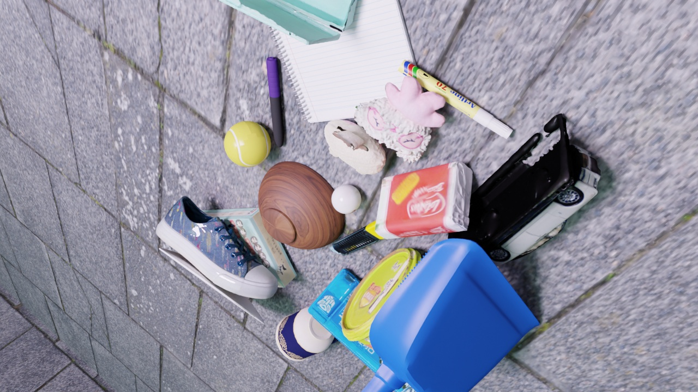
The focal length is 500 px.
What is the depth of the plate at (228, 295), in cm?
89.6
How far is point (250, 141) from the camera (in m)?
0.68
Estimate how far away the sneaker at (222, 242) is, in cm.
82.1
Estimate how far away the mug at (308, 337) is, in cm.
89.8
